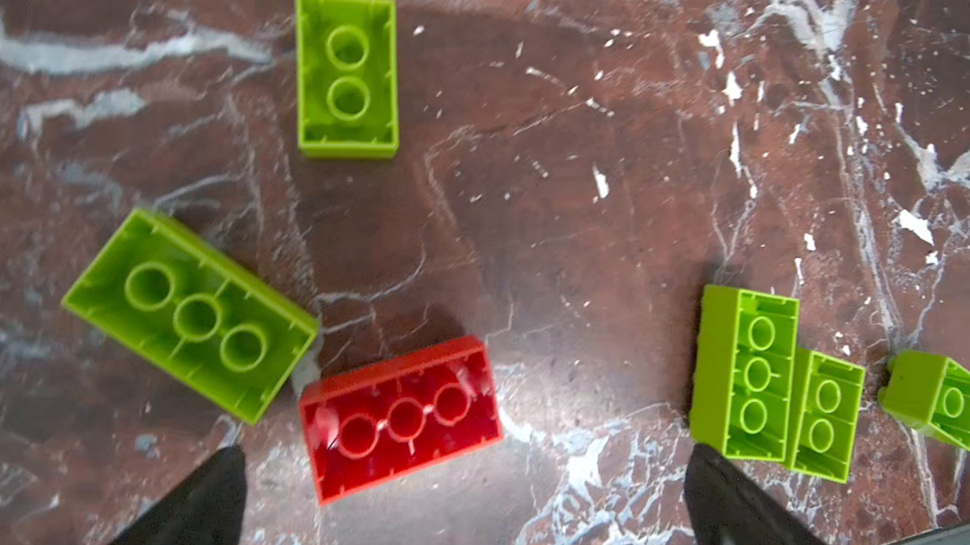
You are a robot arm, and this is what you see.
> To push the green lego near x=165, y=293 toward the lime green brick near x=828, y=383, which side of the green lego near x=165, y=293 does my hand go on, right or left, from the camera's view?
left
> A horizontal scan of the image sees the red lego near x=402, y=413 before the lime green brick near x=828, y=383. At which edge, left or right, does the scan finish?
right
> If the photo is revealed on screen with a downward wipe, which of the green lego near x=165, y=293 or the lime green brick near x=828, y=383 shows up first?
the green lego
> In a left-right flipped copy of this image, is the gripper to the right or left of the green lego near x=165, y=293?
left
